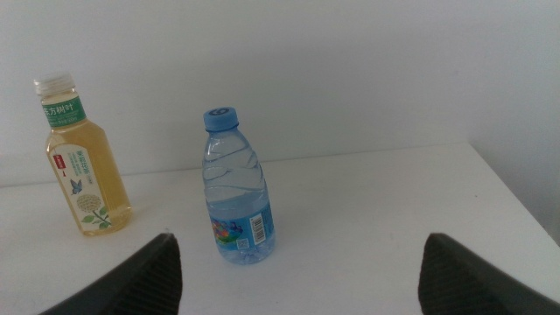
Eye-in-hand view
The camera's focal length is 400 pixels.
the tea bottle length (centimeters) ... 20.0
